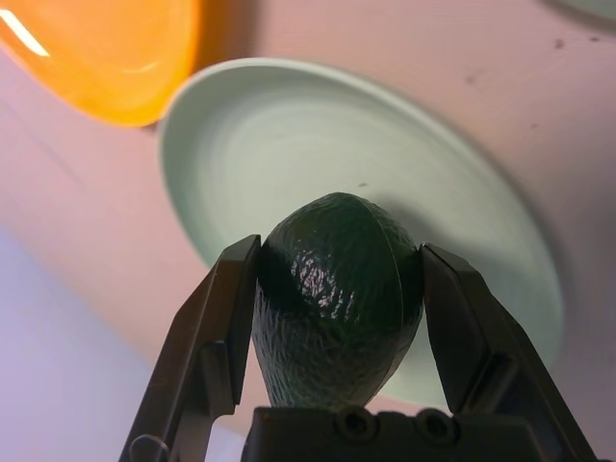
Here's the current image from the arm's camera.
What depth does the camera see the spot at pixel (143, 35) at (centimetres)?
15.9
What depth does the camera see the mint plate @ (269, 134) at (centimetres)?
16.0
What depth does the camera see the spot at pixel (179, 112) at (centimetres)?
16.7
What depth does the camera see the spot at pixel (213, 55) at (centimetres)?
15.2
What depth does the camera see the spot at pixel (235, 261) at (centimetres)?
10.4
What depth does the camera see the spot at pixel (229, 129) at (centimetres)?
16.8
